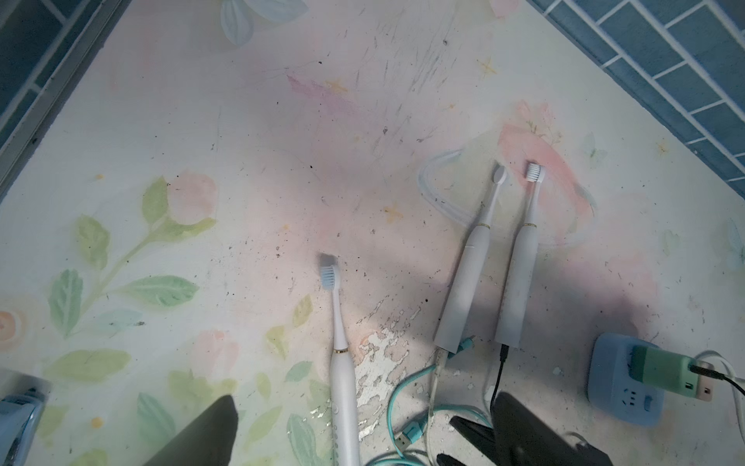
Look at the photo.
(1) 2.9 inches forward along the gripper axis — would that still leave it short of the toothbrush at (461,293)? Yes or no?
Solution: yes
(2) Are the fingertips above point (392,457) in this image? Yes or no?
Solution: yes
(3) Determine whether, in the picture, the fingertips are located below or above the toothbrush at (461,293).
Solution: below
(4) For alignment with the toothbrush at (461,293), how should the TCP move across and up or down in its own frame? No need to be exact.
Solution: 0.11 metres to the right and 0.08 metres down
